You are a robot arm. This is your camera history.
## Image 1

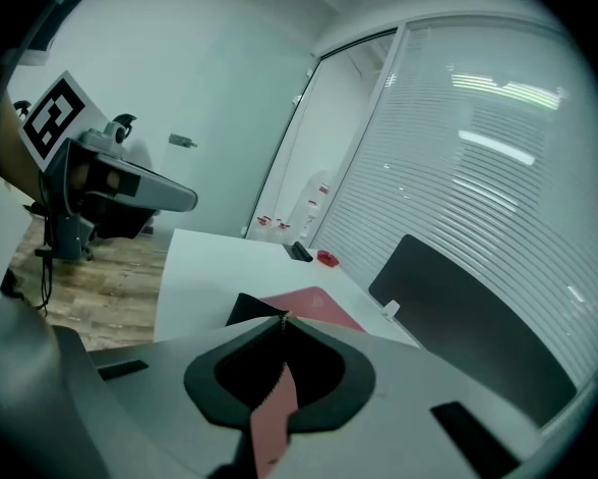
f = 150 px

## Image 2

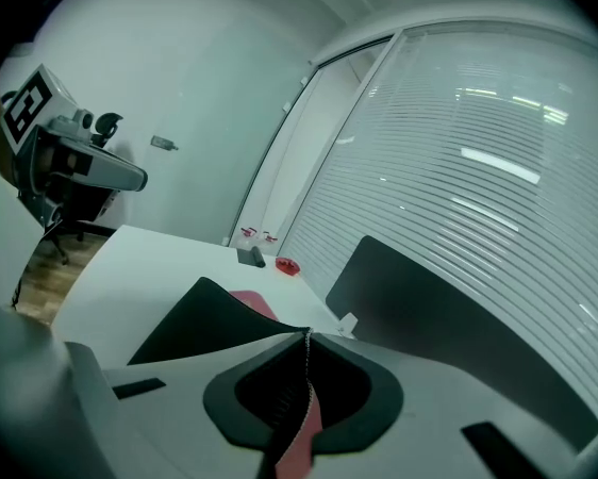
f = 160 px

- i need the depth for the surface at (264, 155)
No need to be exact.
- Close to 1.4 m.
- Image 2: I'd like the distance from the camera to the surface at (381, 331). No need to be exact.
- That's 0.3 m.
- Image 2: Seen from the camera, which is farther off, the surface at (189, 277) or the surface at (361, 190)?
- the surface at (361, 190)
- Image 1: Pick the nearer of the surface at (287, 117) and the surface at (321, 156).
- The surface at (287, 117) is nearer the lens.
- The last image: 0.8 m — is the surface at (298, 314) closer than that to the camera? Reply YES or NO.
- YES
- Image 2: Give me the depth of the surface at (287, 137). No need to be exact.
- Roughly 1.6 m from the viewpoint.
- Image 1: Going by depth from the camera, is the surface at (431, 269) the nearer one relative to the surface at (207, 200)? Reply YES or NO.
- YES
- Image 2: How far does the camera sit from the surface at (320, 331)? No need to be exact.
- Roughly 0.4 m from the viewpoint.
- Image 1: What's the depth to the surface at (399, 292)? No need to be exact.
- The depth is 0.4 m.
